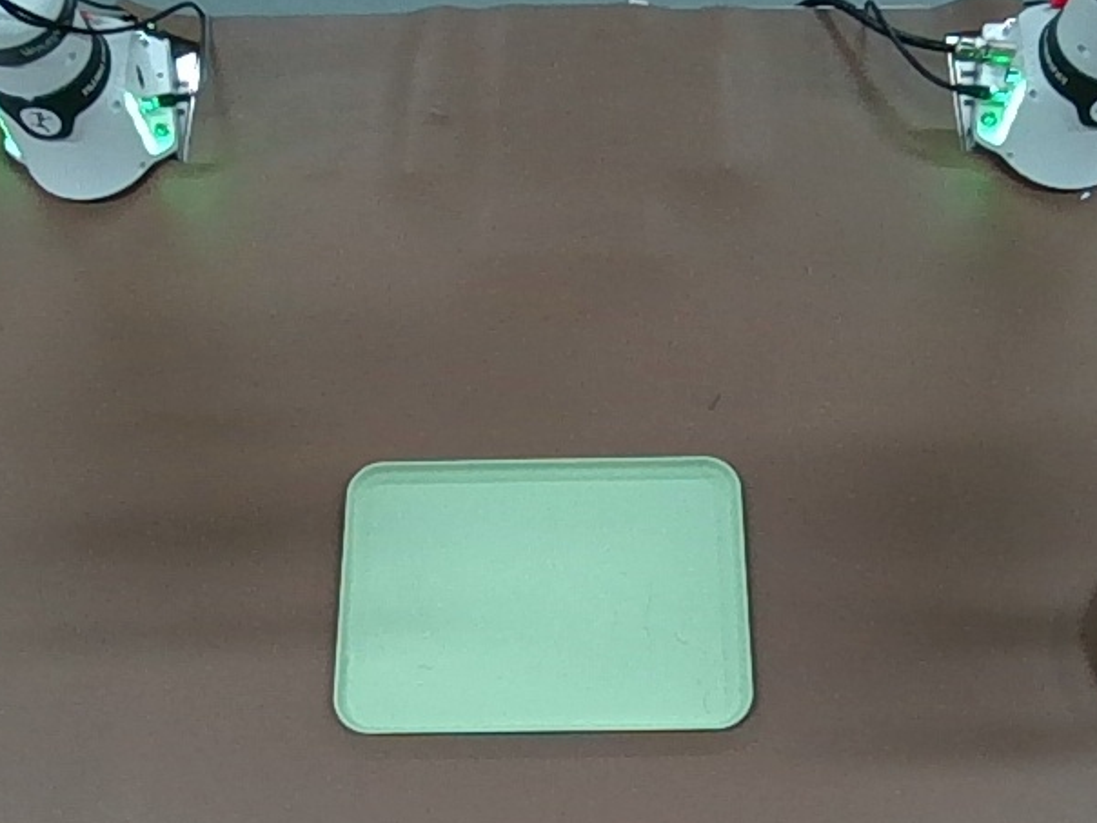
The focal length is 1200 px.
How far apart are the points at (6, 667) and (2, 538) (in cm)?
13.2
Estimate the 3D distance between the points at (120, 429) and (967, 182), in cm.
92.8
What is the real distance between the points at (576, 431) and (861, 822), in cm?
45.9
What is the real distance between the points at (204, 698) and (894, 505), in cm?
67.7
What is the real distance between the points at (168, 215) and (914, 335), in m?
0.804
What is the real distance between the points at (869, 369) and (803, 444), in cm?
11.2
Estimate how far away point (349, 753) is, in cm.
108.5
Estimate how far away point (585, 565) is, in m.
1.141
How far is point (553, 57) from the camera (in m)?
1.354
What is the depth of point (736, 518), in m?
1.150
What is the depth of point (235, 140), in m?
1.336
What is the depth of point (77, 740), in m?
1.097
